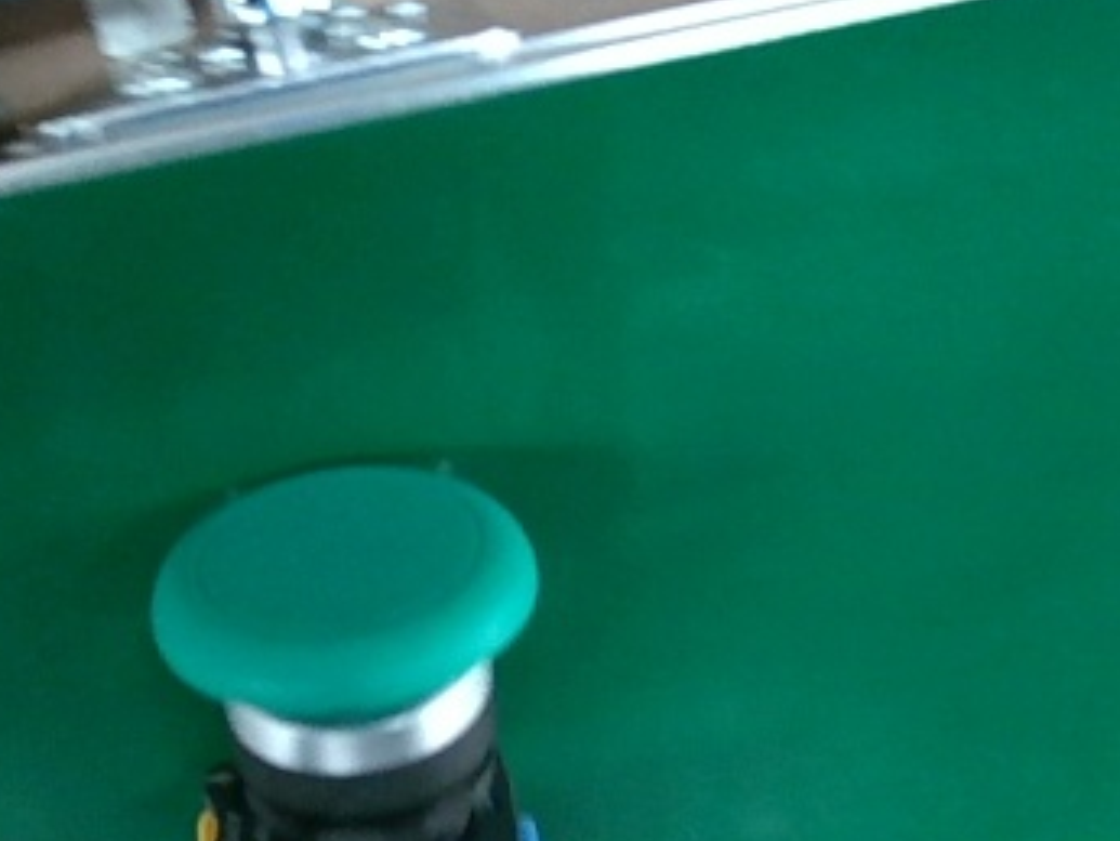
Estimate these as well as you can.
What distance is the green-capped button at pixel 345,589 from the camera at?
12.6 centimetres or so.
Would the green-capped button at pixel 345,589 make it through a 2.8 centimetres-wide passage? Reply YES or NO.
NO
